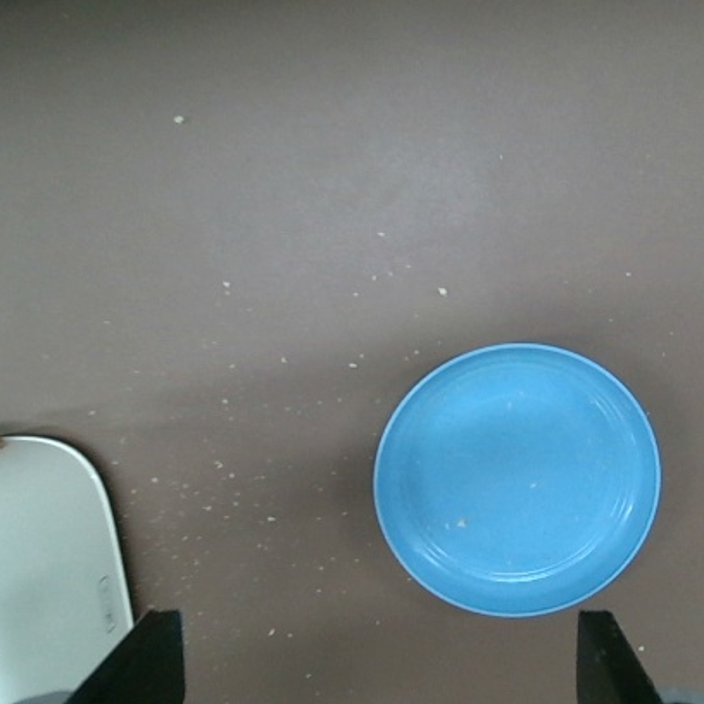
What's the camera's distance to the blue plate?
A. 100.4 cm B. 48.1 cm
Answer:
B
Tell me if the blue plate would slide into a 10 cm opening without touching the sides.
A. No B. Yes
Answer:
A
